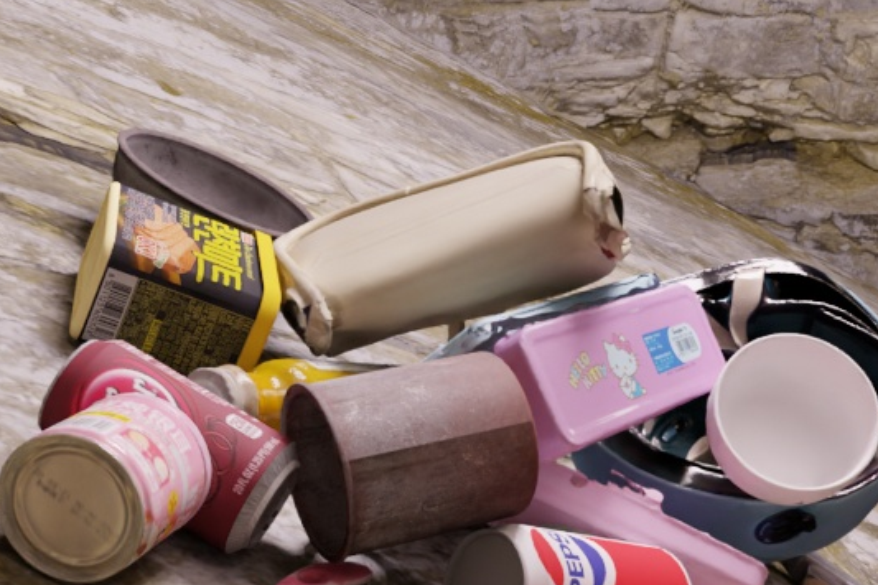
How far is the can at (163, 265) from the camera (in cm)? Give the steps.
Opposite edges: (82, 257), (273, 325)
Actual size ≈ 12.1 cm
Size in pixels = √((273 − 82)² + (325 − 257)²) = 203 px
Focal length ≈ 1510 px
Depth = focal length × actual size ÷ size in pixels = 1510 × 12.1 ÷ 203 = 90.0 cm
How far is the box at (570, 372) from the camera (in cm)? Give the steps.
Opposite edges: (449, 356), (725, 362)
Actual size ≈ 16.5 cm
Size in pixels = √((725 − 449)² + (362 − 356)²) = 276 px
Depth = focal length × actual size ÷ size in pixels = 1510 × 16.5 ÷ 276 = 90.3 cm
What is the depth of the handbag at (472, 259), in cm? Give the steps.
Opposite edges: (284, 307), (623, 201)
Actual size ≈ 22.1 cm
Size in pixels = √((623 − 284)² + (307 − 201)²) = 355 px
Depth = focal length × actual size ÷ size in pixels = 1510 × 22.1 ÷ 355 = 94.0 cm
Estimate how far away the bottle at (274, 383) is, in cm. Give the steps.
Opposite edges: (204, 389), (391, 365)
Actual size ≈ 10.9 cm
Size in pixels = √((391 − 204)² + (389 − 365)²) = 189 px
Depth = focal length × actual size ÷ size in pixels = 1510 × 10.9 ÷ 189 = 87.1 cm
